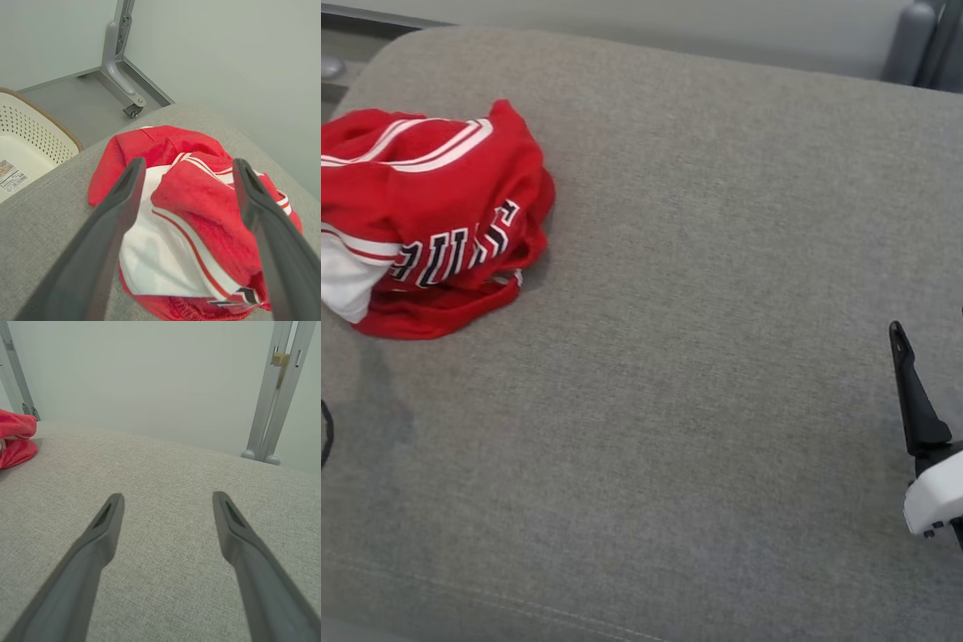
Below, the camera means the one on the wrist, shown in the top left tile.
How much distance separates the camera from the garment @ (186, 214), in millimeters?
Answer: ~148 mm
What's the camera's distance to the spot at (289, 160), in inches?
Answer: ~25.8 in
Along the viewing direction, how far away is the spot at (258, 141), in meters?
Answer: ~0.690 m
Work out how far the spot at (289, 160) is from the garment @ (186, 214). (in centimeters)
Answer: ~64.3 cm
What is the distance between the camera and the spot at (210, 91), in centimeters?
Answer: ~71.2 cm
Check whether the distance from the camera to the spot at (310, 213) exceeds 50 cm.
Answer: no
